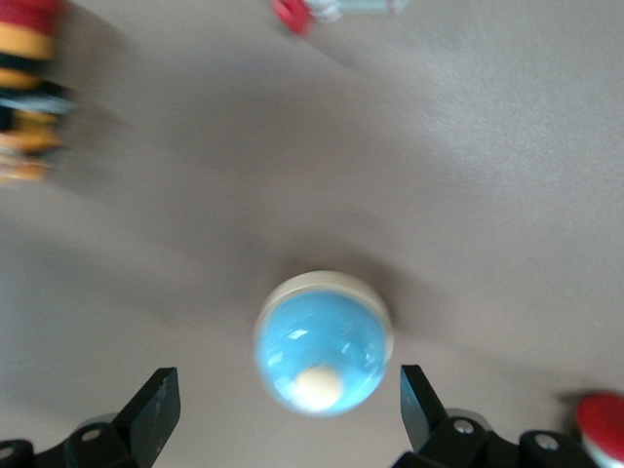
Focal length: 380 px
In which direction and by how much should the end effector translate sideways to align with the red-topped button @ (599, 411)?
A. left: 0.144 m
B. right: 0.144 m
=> B
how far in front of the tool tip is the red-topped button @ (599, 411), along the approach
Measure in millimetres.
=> 7 mm.
